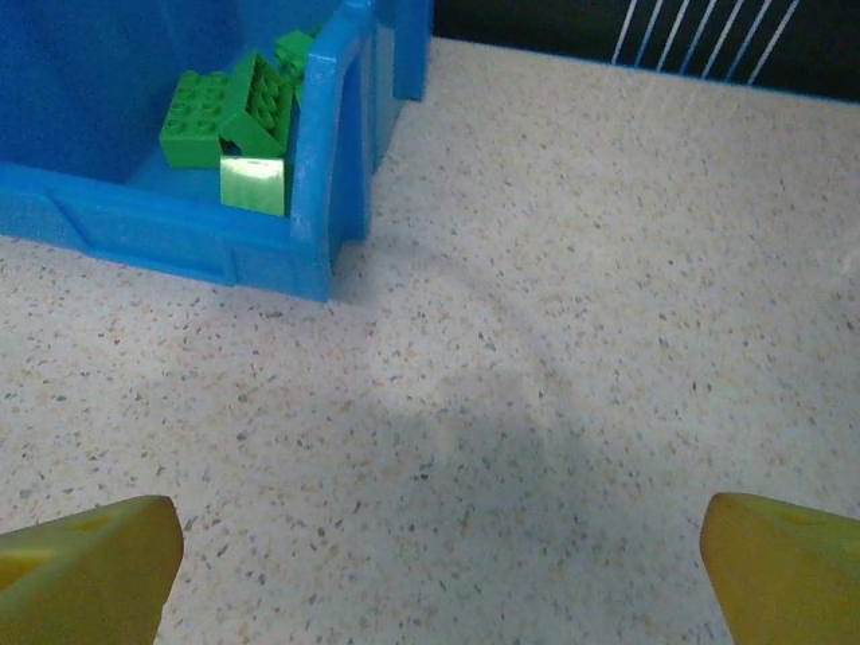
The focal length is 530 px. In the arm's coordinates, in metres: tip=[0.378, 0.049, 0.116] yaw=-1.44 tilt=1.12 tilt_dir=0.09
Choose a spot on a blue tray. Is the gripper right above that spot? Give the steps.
Blue tray: pixel (90, 67)
Where the gripper would land: (411, 623)
Error right in the image ~ -0.159 m
Error up in the image ~ 0.217 m
Image right, in the arm's axes = (cos(yaw), sin(yaw)) = (cos(-1.44), sin(-1.44)) = (0.130, -0.991)
Image up, in the arm's axes = (-sin(yaw), cos(yaw)) = (0.991, 0.130)
Move = error right * image right + error up * image up = -0.159 * (0.130, -0.991) + 0.217 * (0.991, 0.130) = (0.194, 0.186) m
Goal = tip + move = (0.378, 0.049) + (0.194, 0.186) = (0.572, 0.235) m
Distance to move = sqrt(0.194**2 + 0.186**2) = 0.269 m
Lined up (within 0.02 m)? 0.269 >= 0.02, so no
